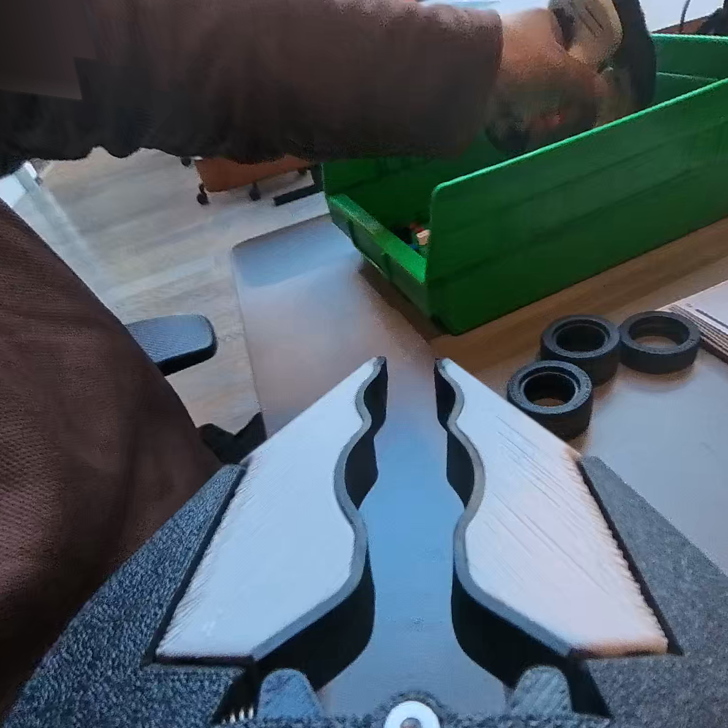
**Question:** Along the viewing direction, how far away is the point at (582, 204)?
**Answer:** Approx. 30.3 centimetres.

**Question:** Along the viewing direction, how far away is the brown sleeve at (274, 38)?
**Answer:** Approx. 34.0 centimetres.

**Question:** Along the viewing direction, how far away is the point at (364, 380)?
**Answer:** Approx. 12.4 centimetres.

